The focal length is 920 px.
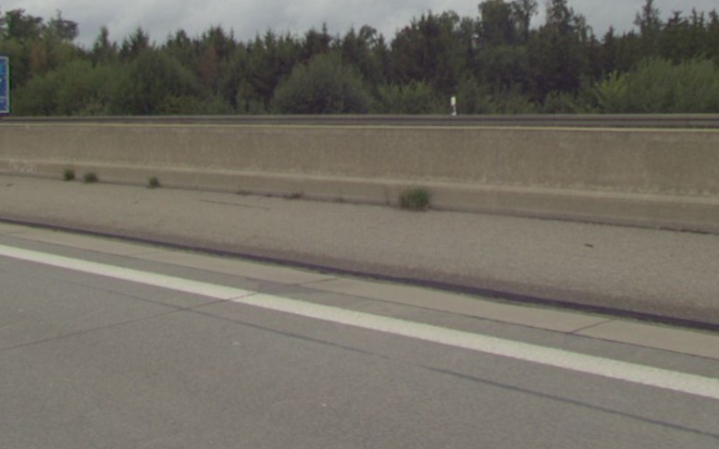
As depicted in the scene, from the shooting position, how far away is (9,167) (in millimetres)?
16316

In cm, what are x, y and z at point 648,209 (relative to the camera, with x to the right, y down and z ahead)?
(265, -15, 853)

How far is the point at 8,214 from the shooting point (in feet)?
41.7

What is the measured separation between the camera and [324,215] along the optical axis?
10626 mm

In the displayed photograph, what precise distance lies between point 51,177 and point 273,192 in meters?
5.36

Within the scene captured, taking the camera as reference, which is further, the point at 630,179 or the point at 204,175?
the point at 204,175

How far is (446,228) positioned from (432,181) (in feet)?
3.43

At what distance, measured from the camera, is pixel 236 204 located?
1181 centimetres

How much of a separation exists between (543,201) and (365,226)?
1.88 meters

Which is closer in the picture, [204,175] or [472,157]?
[472,157]

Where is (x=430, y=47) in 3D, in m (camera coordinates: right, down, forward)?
(6.09, -14.70, 77.63)

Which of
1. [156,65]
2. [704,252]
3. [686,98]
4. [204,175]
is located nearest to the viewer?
[704,252]

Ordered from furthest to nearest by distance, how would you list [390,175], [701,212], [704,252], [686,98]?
[686,98] > [390,175] > [701,212] > [704,252]

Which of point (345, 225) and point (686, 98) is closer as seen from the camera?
point (345, 225)

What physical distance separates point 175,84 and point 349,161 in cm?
6929

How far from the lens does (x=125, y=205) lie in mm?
12477

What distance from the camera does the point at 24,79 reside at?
39.3 m

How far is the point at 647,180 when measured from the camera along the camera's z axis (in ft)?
28.2

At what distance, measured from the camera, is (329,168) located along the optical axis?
37.1 feet

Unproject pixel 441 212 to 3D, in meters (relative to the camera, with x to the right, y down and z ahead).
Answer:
(0.90, -0.15, 10.08)

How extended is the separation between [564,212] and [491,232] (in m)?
0.74

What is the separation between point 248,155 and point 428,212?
326 centimetres

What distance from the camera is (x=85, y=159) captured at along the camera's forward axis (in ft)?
48.9
